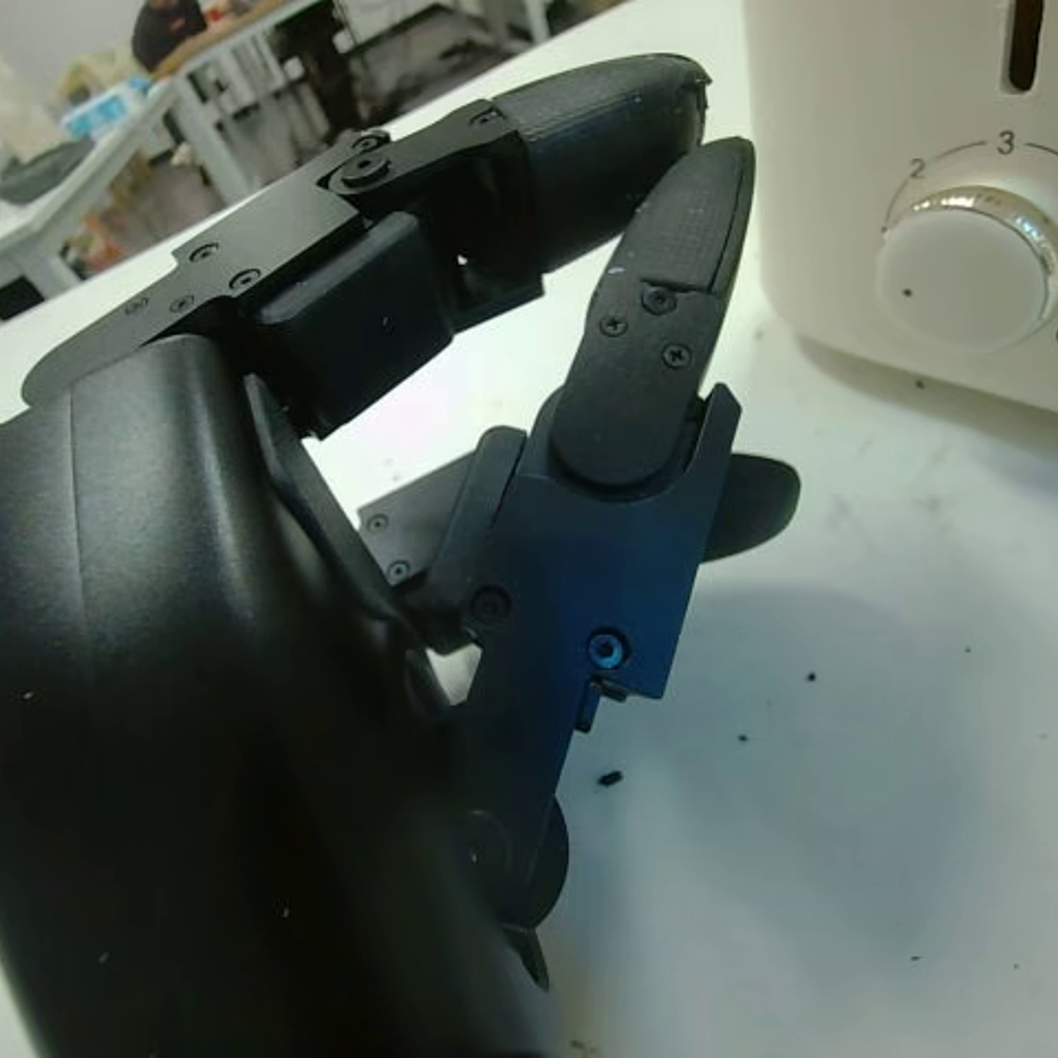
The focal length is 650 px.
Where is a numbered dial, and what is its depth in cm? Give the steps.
Position in the image: (1003, 252)
Opposite edges: (994, 138), (1010, 345)
Size in pixels = √((1010 - 994)² + (345 - 138)²) = 208 px
Real size ≈ 3.3 cm
Distance from the camera = focal length · real size / size in pixels = 650 · 3.3 / 208 = 10.3 cm
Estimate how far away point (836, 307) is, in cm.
14.6
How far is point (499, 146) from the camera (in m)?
0.095
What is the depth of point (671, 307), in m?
0.080
